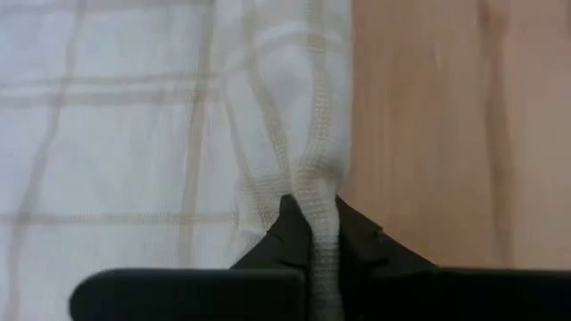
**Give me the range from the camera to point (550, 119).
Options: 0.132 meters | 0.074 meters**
0.132 meters

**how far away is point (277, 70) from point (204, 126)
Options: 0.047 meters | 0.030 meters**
0.047 meters

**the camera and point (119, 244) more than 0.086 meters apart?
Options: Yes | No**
Yes

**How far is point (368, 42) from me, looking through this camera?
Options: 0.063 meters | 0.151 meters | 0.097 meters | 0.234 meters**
0.151 meters

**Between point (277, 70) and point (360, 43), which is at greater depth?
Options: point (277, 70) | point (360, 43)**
point (360, 43)

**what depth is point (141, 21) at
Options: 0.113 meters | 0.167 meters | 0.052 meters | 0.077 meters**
0.167 meters

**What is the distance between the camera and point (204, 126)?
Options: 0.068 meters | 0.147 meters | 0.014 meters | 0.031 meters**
0.147 meters

